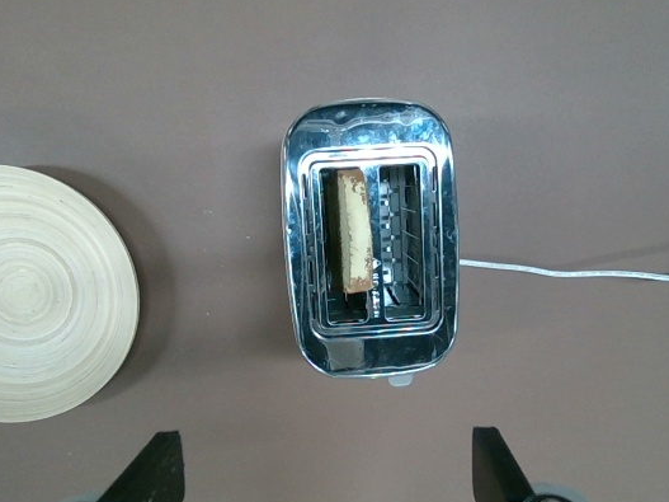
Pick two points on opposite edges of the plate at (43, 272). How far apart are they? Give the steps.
Actual size ≈ 28.8 cm
Opposite edges: (45, 176), (45, 417)
Size in pixels = 417 − 176 = 241 px
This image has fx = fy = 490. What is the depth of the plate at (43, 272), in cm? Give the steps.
Depth = focal length × actual size ÷ size in pixels = 490 × 28.8 ÷ 241 = 58.6 cm
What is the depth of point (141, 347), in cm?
61.8
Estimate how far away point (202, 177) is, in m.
0.59
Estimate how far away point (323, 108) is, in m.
0.42
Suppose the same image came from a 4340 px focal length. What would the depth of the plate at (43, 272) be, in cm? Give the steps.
Depth = focal length × actual size ÷ size in pixels = 4340 × 28.8 ÷ 241 = 518.6 cm
